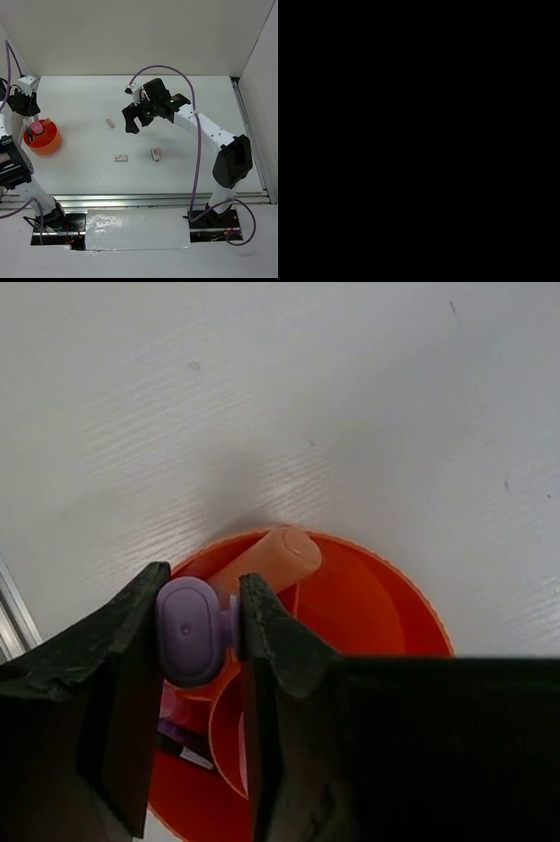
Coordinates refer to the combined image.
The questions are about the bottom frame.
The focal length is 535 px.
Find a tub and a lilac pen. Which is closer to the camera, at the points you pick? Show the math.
Tub: at (388, 599), depth ≈ 25.1 cm
Lilac pen: at (194, 631), depth ≈ 12.3 cm
Compare the depths: 12.3 < 25.1
Closer to the camera: lilac pen
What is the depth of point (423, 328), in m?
0.31
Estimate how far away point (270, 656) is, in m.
0.08
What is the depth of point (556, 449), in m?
0.31
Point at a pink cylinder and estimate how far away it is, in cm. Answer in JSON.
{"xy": [266, 562], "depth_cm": 20.3}
